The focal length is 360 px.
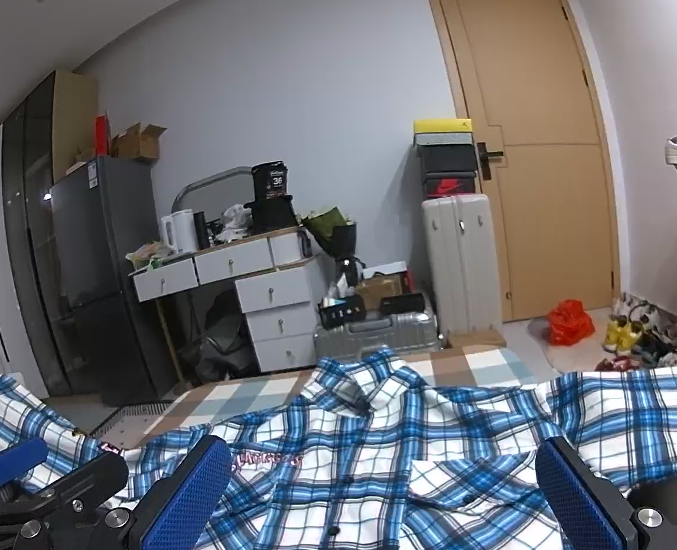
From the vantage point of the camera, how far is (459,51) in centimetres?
159.5

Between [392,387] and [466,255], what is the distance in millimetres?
1063

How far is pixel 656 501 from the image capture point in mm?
168

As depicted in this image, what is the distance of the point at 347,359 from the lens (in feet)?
4.421

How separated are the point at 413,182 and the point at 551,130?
31.96 inches

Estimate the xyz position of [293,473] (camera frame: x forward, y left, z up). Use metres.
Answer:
(0.378, 0.058, -0.226)

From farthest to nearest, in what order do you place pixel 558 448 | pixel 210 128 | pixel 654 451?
pixel 210 128, pixel 654 451, pixel 558 448

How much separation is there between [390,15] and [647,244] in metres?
1.816

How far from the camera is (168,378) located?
1.812m

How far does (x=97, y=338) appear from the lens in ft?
5.863

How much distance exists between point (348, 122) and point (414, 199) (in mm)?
526

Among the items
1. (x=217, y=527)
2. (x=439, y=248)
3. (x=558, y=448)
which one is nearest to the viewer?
(x=558, y=448)

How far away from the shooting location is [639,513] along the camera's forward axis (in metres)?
0.048

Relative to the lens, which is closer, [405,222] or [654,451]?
[654,451]

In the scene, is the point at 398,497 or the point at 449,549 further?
the point at 398,497

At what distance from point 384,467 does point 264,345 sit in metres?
1.355

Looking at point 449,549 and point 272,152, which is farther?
point 272,152

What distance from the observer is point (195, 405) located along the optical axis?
0.679 meters

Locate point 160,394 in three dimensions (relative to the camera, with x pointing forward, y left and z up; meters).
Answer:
(1.753, 0.992, -0.605)

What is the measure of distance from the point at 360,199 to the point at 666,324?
5.276 ft

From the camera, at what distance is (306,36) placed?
67.38 inches

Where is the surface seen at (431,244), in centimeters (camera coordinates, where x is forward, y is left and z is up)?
(144.4, -37.1, 12.6)

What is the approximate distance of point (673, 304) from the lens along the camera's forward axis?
3.882ft
